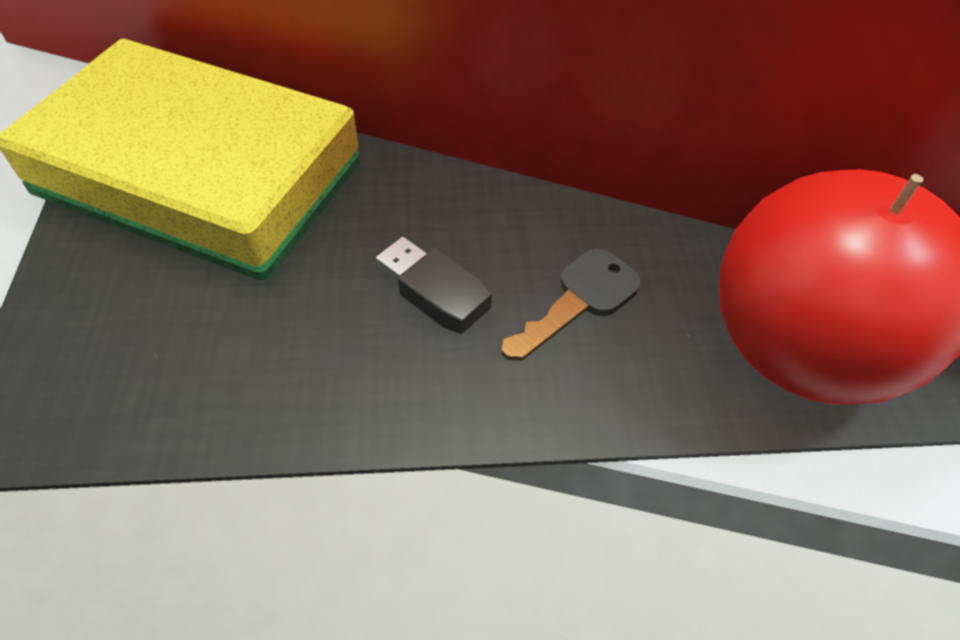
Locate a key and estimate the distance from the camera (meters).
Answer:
(579,297), 0.221 meters

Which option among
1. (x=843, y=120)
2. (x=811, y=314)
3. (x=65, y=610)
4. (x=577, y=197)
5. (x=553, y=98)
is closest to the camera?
(x=811, y=314)

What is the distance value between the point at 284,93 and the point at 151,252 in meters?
0.069

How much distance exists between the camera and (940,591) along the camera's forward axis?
3.321ft

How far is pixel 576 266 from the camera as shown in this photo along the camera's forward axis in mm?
228

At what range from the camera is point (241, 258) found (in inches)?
8.60

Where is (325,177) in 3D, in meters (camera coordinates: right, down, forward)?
(-0.051, -0.047, 0.237)

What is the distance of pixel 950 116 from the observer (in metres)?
0.190

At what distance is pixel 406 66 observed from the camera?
0.237m

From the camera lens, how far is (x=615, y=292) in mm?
222

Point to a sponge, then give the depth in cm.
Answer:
(186, 155), 22.3 cm

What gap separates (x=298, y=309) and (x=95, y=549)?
0.997 metres

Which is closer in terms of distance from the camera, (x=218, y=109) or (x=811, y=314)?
(x=811, y=314)

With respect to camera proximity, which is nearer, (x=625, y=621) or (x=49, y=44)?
(x=49, y=44)

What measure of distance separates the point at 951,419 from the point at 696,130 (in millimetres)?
111

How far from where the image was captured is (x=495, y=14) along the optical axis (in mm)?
212

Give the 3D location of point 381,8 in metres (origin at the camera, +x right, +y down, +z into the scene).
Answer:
(-0.031, -0.098, 0.223)

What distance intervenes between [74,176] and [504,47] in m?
0.140

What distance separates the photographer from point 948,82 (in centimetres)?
18.3
